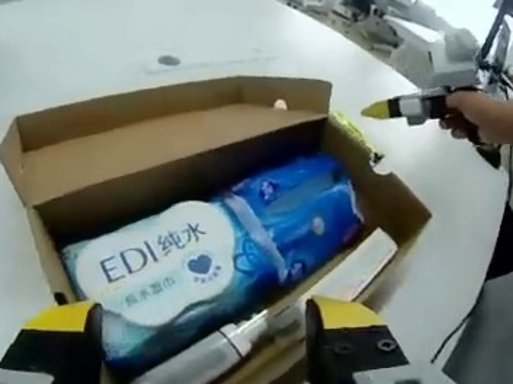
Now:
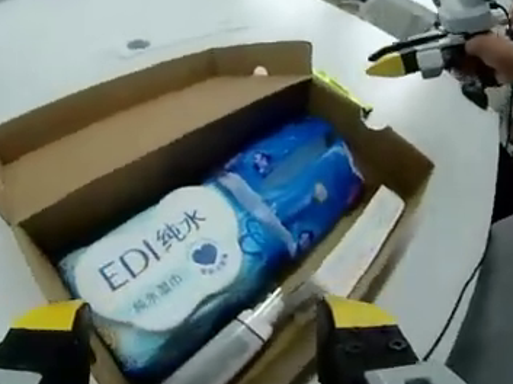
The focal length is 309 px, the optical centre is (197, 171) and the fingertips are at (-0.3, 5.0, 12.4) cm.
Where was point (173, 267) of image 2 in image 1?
[168, 270]
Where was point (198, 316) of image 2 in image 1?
[184, 319]
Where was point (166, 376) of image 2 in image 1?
[144, 370]
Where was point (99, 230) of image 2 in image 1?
[106, 226]
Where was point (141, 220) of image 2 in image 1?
[146, 224]
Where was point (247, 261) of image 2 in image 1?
[238, 276]
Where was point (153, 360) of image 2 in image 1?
[135, 352]
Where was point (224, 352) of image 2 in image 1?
[202, 360]
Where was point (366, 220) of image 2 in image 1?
[357, 258]
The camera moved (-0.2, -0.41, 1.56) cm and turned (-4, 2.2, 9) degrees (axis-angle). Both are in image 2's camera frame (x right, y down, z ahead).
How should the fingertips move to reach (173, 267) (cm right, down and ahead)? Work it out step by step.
Same point in image 1: (168, 270)
Lens distortion: too large to triangulate
Estimated depth ≈ 17.6 cm
Right of the camera ≈ -1.4 cm
Down from the camera ≈ 5.7 cm
Offset = (right, down, depth) - fingertips = (-1.4, 5.7, 17.6) - (-0.3, 5.0, 12.4) = (-1.1, 0.7, 5.2) cm
Between the fingers? no
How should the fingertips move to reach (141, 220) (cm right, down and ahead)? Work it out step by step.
Same point in image 1: (146, 224)
Lens distortion: small
Without the rotation = (146, 224) rotated by (4, -2.2, -9) degrees = (142, 211)
Disparity in y = 211 - 220 = -9 px, too small to triangulate
Estimated depth ≈ 19.7 cm
Right of the camera = (x - centre x) · depth / focal length = (141 - 197) · 19.7 / 309 = -3.6 cm
Down from the camera = (y - centre y) · depth / focal length = (220 - 171) · 19.7 / 309 = 3.1 cm
Offset = (right, down, depth) - fingertips = (-3.6, 3.1, 19.7) - (-0.3, 5.0, 12.4) = (-3.3, -1.9, 7.3) cm
Between the fingers? no
